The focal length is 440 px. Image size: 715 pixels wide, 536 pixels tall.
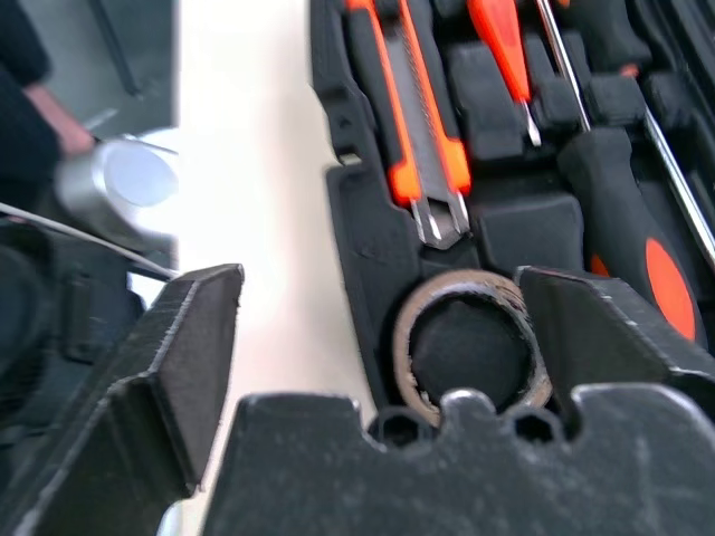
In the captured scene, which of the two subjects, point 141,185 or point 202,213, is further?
point 141,185

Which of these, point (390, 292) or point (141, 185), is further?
point (141, 185)

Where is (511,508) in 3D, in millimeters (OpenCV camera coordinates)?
(15, 23, 41)

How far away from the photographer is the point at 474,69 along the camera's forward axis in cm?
17.4

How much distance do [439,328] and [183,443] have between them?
9.8 cm

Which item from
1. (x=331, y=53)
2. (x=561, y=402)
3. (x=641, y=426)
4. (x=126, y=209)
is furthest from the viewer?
(x=126, y=209)

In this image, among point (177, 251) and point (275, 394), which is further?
point (177, 251)

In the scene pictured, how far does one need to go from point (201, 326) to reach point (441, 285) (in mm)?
87

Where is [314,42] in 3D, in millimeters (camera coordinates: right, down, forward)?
(-15, -92, 181)

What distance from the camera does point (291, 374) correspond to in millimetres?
165

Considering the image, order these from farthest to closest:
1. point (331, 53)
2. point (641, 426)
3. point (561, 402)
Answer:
point (331, 53)
point (561, 402)
point (641, 426)

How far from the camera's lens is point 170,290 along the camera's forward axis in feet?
0.25

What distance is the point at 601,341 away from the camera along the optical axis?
7.3 cm

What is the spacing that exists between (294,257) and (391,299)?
0.05 metres

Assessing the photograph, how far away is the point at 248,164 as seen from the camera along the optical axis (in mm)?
200

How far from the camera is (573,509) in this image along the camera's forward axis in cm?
4.1

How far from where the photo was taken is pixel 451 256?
0.16m

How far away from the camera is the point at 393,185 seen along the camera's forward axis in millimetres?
163

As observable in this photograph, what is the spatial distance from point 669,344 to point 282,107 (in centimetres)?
18.7

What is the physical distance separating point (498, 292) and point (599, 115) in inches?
3.17

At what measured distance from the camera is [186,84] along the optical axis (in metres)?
0.22

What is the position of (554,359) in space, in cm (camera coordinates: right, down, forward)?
(4.2, 1.9, 9.2)

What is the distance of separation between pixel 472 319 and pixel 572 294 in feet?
0.22
